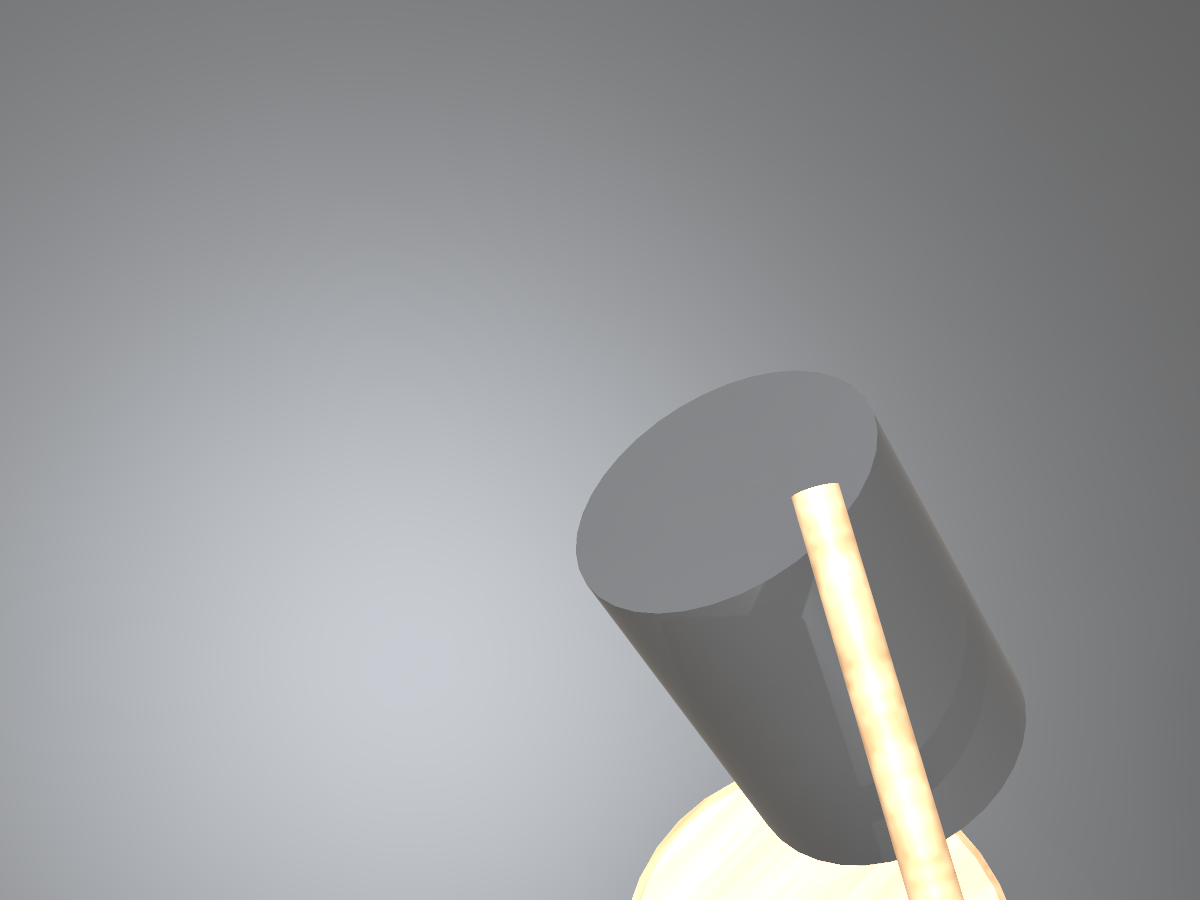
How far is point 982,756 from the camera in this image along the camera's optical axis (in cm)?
33.5

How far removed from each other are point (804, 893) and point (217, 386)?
0.947ft

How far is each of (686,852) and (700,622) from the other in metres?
0.21

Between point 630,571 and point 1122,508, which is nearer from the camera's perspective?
point 630,571

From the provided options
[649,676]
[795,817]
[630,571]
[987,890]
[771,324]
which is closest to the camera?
[630,571]

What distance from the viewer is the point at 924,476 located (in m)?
0.54

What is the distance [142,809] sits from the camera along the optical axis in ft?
1.66

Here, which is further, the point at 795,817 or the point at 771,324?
the point at 771,324

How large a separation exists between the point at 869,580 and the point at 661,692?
22.3 centimetres

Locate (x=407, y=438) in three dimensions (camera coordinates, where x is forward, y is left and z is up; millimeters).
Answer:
(546, 74, 4)

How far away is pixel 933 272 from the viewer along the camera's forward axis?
56.2cm

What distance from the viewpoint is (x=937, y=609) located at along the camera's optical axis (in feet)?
1.04

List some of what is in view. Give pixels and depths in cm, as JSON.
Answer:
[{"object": "mug", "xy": [758, 619], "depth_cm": 29.6}]

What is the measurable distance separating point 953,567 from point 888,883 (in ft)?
0.61

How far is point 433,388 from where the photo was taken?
1.812 feet

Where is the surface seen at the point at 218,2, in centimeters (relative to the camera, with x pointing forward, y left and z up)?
(61.1, 16.3, 19.2)

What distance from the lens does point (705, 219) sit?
0.57 meters

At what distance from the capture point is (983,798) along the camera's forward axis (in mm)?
339
